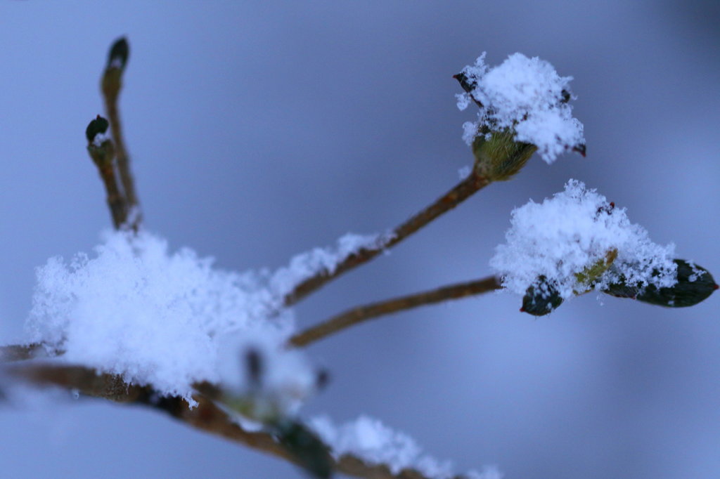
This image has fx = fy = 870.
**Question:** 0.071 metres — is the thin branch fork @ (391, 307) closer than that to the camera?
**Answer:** No

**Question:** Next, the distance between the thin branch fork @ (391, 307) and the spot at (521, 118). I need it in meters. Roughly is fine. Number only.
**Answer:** 0.03

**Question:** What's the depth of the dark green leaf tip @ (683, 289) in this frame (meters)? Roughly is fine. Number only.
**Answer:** 0.10

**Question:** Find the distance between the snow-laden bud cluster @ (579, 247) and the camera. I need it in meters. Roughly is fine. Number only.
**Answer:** 0.10

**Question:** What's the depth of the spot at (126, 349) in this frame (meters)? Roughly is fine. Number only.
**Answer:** 0.10

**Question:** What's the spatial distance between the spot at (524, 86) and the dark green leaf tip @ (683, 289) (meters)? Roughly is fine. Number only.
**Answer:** 0.03

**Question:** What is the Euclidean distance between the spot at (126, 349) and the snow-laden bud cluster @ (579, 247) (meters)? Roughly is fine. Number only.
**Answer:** 0.05

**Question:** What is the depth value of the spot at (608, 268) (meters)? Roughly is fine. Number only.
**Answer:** 0.10

